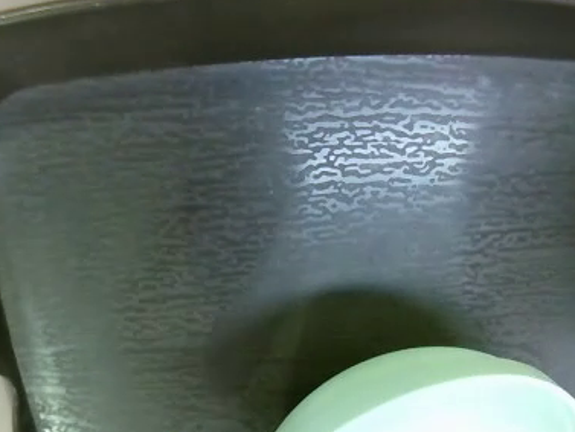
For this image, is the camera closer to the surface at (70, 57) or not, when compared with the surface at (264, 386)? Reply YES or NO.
YES.

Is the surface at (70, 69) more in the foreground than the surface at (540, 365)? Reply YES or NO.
YES.

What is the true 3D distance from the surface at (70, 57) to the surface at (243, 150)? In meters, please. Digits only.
0.056

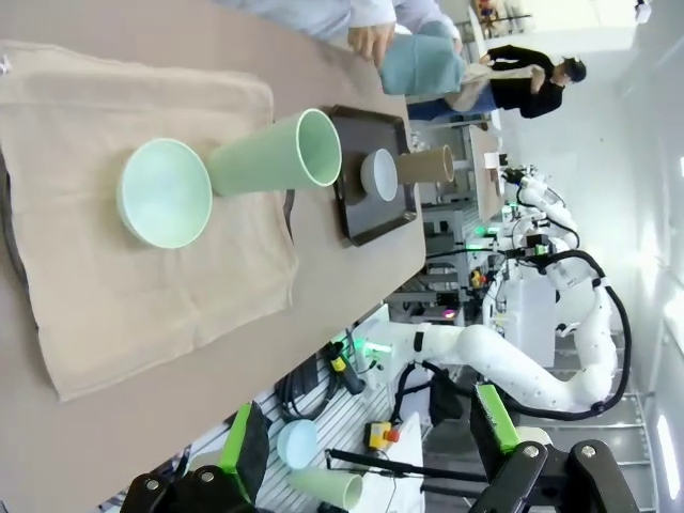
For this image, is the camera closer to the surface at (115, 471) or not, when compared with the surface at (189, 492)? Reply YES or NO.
NO.

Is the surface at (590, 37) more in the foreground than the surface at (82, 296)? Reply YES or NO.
NO.

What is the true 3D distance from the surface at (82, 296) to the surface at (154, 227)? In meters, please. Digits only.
0.112

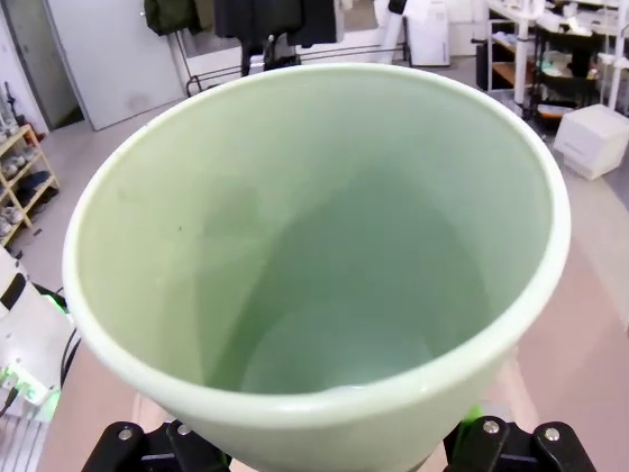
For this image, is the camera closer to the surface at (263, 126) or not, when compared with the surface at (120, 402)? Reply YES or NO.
YES.

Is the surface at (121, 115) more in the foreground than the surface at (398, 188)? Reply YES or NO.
NO.

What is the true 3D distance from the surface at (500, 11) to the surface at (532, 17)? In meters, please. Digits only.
0.312

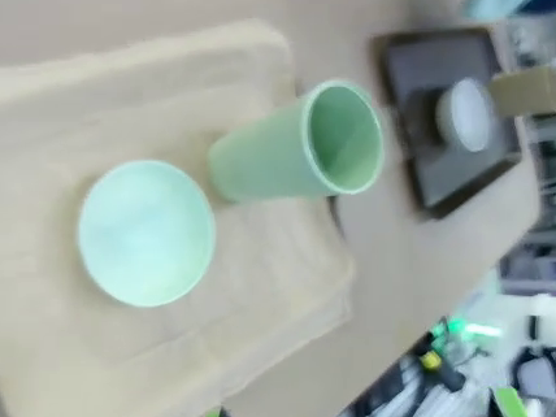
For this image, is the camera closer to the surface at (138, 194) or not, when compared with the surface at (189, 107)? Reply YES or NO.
YES.

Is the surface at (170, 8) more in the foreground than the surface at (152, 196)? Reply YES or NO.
NO.

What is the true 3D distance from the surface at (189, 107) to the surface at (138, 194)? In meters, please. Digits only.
0.114

